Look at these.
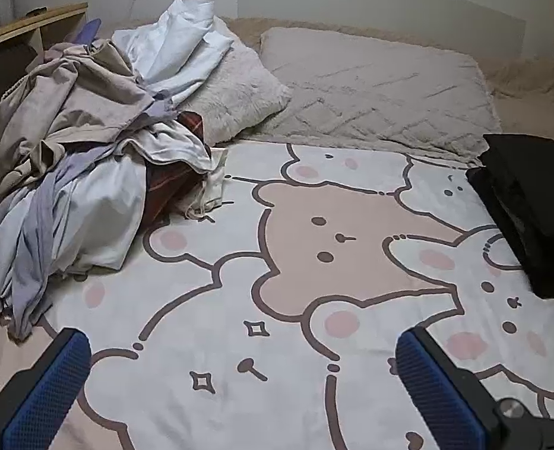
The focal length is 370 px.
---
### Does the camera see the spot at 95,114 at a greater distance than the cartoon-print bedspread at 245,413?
yes

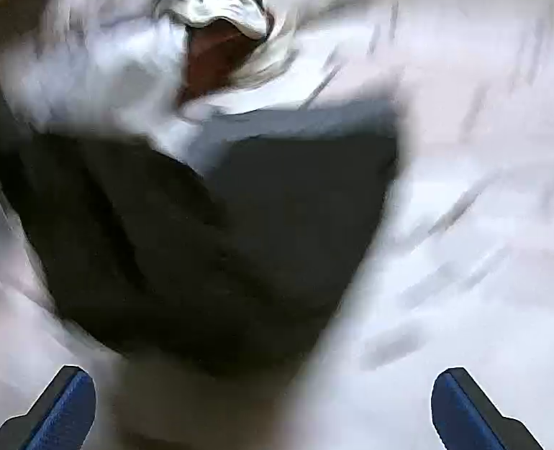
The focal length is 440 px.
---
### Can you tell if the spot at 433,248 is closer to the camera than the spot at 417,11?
yes

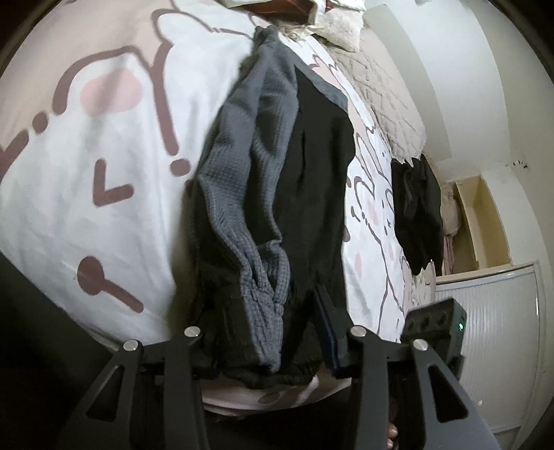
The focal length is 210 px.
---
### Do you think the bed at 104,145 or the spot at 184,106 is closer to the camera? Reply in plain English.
Of the bed at 104,145 and the spot at 184,106, the lower depth value goes to the bed at 104,145.

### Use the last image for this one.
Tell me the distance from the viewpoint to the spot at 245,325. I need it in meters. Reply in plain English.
Along the camera's viewing axis, the spot at 245,325 is 0.09 m out.

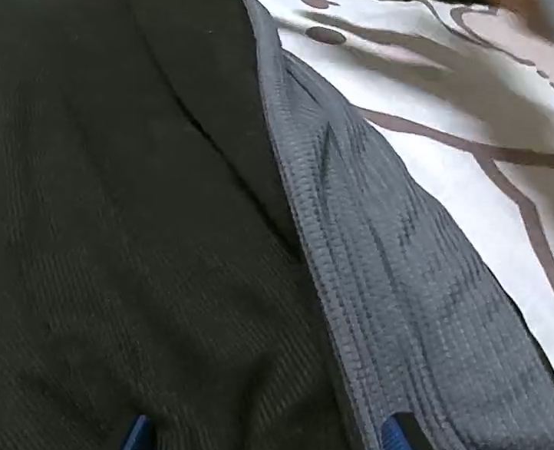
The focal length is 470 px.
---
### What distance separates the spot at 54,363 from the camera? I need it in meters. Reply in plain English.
The range from the camera to the spot at 54,363 is 0.11 m.

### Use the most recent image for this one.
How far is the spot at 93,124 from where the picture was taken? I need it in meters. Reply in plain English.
The spot at 93,124 sits 0.17 m from the camera.

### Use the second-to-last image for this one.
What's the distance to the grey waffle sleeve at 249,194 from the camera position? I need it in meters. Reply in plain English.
The grey waffle sleeve at 249,194 has a depth from the camera of 0.14 m.

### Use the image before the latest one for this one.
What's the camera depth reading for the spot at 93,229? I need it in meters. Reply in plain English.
The distance from the camera to the spot at 93,229 comes out to 0.08 m.

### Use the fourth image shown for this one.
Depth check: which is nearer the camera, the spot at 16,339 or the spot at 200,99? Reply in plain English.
Of the spot at 16,339 and the spot at 200,99, nearest the camera position is the spot at 16,339.

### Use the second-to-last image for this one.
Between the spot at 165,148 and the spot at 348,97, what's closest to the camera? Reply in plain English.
Looking at the spot at 165,148 and the spot at 348,97, what sits nearer the lens is the spot at 165,148.

